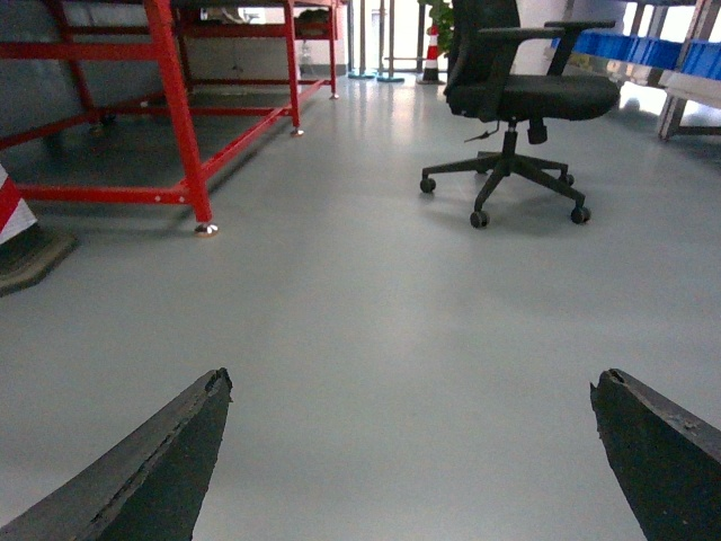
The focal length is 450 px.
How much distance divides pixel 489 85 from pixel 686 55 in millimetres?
1607

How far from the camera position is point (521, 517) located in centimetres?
67.3

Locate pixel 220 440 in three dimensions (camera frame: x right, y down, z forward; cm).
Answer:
(-3.2, 3.5, 9.7)

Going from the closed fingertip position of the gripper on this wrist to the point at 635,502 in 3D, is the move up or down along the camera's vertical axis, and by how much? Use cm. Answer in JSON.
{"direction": "down", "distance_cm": 2.0}

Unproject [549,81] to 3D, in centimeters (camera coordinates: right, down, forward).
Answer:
(63.3, -69.6, 157.3)

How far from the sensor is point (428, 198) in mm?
1798

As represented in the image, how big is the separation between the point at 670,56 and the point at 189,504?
3105 millimetres

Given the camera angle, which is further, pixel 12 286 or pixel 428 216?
pixel 428 216

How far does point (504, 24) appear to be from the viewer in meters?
1.609

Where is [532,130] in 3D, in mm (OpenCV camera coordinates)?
(592, -542, 1626)

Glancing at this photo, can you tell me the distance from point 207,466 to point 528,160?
1.885 metres

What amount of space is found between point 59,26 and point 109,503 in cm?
330.0

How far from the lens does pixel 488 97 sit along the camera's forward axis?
141.4 centimetres

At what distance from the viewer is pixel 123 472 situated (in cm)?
7.0

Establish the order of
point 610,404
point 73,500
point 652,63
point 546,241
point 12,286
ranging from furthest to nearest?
point 652,63, point 546,241, point 12,286, point 610,404, point 73,500

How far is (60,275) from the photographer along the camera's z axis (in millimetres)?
1273

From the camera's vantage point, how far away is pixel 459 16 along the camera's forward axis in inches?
58.28

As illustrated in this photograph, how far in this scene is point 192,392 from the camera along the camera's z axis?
0.091m

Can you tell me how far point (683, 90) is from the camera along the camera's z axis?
222.0cm

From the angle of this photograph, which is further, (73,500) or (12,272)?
(12,272)

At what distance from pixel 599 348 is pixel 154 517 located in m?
1.089

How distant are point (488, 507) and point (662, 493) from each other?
0.697 metres

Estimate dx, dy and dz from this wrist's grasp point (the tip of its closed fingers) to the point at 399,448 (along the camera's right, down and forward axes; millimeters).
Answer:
(44, 269, 679)

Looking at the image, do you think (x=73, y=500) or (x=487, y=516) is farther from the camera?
(x=487, y=516)

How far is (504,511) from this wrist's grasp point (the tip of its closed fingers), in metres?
0.696

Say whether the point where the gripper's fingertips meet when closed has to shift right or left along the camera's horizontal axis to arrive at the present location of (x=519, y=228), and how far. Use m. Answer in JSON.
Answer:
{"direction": "right", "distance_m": 0.516}

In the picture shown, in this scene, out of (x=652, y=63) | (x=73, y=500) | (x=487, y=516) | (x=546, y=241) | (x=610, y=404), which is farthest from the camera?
(x=652, y=63)
